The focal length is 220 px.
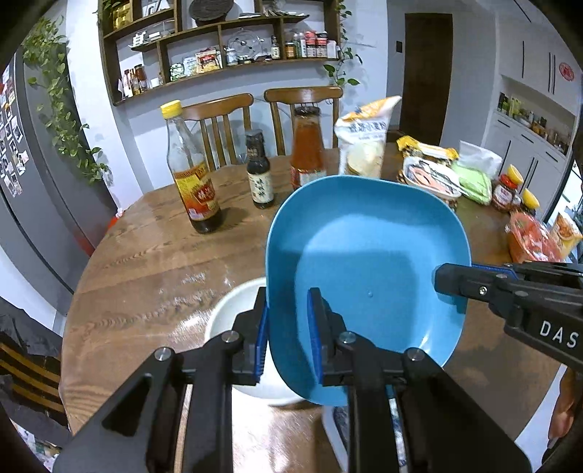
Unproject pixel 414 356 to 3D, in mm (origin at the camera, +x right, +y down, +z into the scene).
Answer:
(43, 42, 62)

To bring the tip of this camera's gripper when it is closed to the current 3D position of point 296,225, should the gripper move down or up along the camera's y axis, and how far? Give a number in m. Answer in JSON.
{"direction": "up", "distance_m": 0.042}

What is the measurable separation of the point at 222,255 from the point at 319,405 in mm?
275

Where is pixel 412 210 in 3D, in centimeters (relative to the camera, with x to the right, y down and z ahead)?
(7.7, -1.8, 12.9)

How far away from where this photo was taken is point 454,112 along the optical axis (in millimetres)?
1918

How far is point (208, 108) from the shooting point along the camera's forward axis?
3.139ft

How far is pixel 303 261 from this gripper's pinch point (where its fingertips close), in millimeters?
22

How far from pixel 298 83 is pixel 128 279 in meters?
1.346

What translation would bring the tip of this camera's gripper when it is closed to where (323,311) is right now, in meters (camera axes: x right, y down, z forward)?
(0.014, -0.002, -0.035)

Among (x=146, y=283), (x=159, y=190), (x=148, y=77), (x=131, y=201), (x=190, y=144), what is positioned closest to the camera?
(x=190, y=144)

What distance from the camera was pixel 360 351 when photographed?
6.8cm

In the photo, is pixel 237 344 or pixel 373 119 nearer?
pixel 237 344

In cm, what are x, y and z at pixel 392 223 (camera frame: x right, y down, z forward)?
(6.6, -1.0, 13.7)

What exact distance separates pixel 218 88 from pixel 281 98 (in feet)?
1.298

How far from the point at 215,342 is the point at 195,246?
0.347 meters

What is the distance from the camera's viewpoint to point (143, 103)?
91.6 cm

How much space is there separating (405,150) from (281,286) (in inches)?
25.85

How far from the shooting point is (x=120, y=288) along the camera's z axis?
1.042 ft

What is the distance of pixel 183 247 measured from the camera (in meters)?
0.383

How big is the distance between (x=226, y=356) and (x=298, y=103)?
49.60 inches

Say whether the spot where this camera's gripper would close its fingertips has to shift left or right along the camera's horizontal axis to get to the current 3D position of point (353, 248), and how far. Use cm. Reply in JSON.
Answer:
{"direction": "right", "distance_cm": 3.9}

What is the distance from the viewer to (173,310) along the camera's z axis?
0.290m

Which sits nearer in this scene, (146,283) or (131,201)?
(146,283)

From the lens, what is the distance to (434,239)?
12.7cm

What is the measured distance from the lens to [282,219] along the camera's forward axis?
0.126 m

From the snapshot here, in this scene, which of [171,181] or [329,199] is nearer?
[329,199]

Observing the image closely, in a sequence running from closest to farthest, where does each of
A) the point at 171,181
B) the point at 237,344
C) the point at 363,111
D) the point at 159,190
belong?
the point at 237,344, the point at 363,111, the point at 159,190, the point at 171,181
